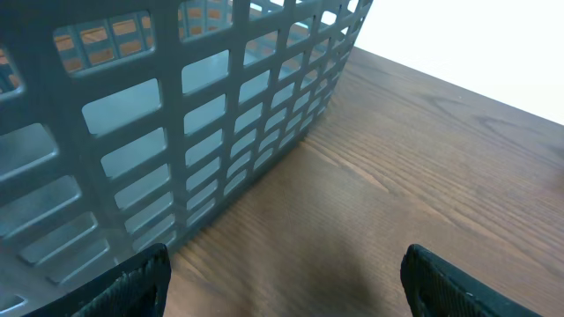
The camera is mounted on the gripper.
Q: What depth does the camera see the spot at pixel x=546, y=47 at?
A: 45.0 cm
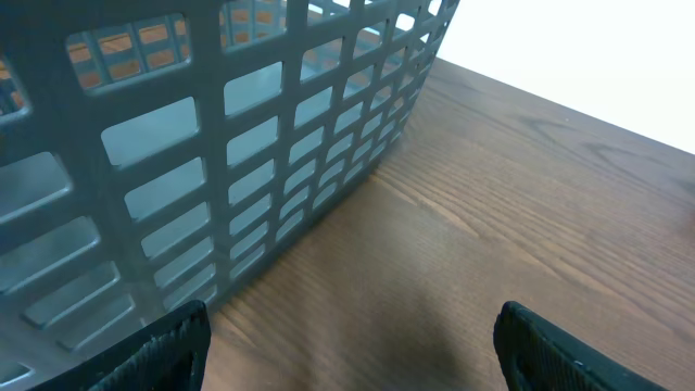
Q: What depth does the camera see the spot at pixel x=23, y=114 at?
A: 6.8 cm
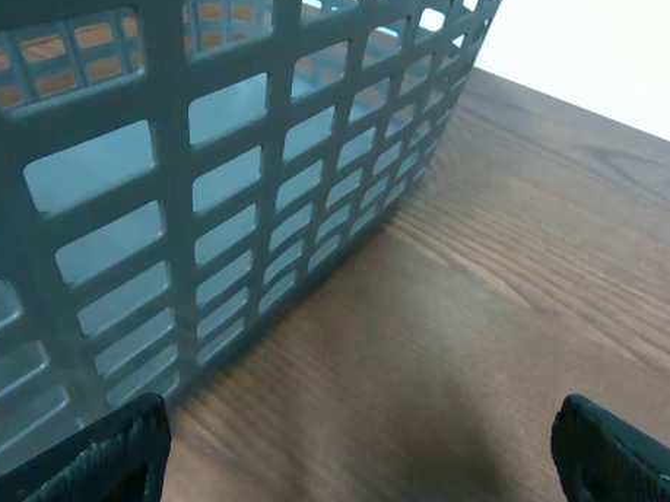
Q: What depth does the camera see the spot at pixel x=67, y=38 at?
A: 31.1 cm
